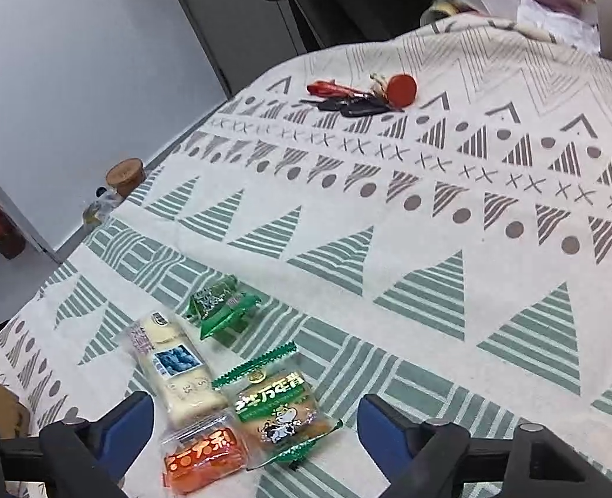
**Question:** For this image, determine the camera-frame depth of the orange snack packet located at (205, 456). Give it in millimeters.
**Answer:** 246 millimeters.

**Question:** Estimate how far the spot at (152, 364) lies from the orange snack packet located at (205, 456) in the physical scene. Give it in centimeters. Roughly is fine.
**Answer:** 9 centimeters.

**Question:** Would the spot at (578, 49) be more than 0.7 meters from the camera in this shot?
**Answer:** Nope.

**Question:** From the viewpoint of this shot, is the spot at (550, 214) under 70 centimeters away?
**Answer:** Yep.

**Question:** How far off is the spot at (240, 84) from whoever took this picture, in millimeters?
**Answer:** 1643 millimeters.

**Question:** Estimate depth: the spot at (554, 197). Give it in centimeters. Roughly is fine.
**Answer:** 32 centimeters.

